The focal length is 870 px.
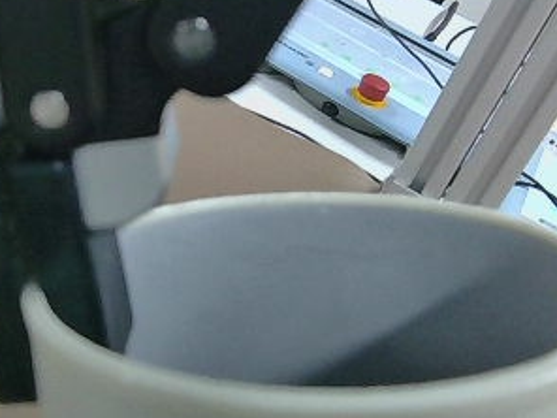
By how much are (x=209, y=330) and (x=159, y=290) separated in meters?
0.012

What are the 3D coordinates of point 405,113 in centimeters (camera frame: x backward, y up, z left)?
(-84.8, 9.2, -12.2)

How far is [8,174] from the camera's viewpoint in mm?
109

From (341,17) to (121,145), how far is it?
900mm

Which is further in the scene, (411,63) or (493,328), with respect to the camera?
(411,63)

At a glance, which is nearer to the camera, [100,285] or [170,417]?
[170,417]

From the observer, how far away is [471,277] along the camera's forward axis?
5.50 inches

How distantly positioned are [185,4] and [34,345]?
1.84 inches

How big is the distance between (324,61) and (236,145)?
34.4 centimetres

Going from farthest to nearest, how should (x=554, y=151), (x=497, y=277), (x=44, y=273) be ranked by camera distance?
(x=554, y=151)
(x=497, y=277)
(x=44, y=273)

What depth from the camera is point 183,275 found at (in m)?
0.144

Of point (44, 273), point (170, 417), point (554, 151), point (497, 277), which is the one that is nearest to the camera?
point (170, 417)

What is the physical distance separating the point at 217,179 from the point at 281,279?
0.377 meters

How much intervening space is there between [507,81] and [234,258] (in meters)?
0.371

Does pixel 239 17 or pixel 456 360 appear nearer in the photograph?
pixel 239 17

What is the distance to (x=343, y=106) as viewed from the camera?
83.2 centimetres

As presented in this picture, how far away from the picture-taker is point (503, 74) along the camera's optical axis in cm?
48.4

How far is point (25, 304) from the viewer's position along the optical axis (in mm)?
113

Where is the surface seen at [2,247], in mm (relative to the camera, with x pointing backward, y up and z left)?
(-114, -5, 37)

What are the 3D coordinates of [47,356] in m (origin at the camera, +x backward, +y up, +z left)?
(-0.105, -0.018, 0.028)

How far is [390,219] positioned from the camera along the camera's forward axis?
147mm

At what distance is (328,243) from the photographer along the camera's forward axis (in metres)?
0.149

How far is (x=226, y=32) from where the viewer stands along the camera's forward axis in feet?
0.332
